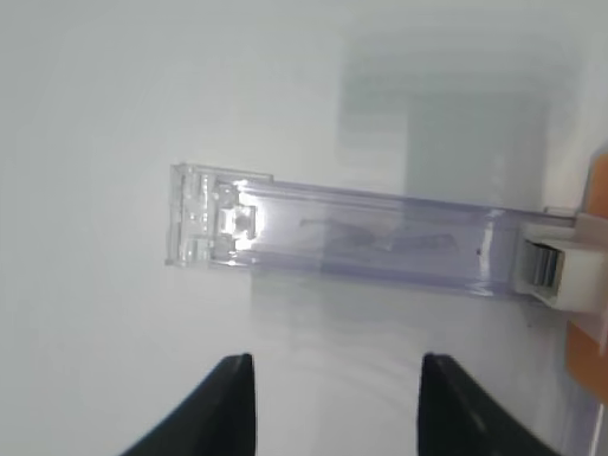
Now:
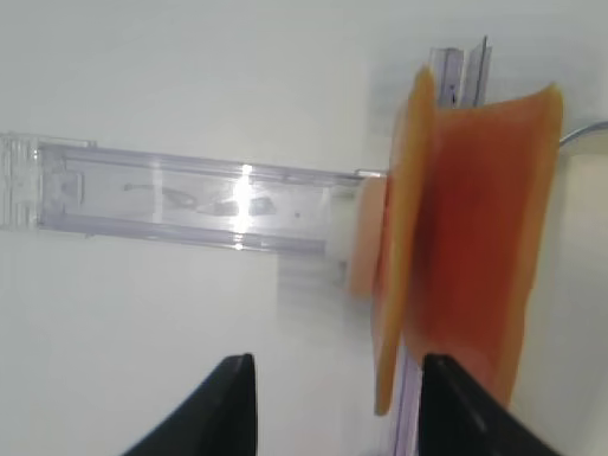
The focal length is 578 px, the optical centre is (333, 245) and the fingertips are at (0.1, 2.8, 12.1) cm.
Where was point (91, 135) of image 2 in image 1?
[266, 169]
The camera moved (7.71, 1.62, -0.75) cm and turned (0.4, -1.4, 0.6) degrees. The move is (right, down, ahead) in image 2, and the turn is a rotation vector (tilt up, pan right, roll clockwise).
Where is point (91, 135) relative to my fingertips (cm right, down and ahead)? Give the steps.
In image 1: (266, 169)
Lens distortion: small
Corrected for the turn = (266, 169) rotated by (-0.4, 1.4, -0.6) degrees = (280, 174)
Shift in x = 280 - 91 = 189 px
Pixels from centre = 280 - 333 = -53 px
Depth = (focal length * move right - pixels from centre * move ahead) / shift = (578 * 7.71 - (-53) * (-0.75)) / 189 = (4456.38 - 39.75) / 189 = 4416.63 / 189 = 23.4 cm
Right of the camera = (x - centre x) * depth / focal length = (91 - 333) * 23.4 / 578 = -9.8 cm
Down from the camera = (y - centre y) * depth / focal length = (135 - 245) * 23.4 / 578 = -4.5 cm
From the fingertips = (right, down, depth) - fingertips = (-9.8, -4.5, 23.4) - (0.1, 2.8, 12.1) = (-9.9, -7.3, 11.3) cm
Between the fingers? no
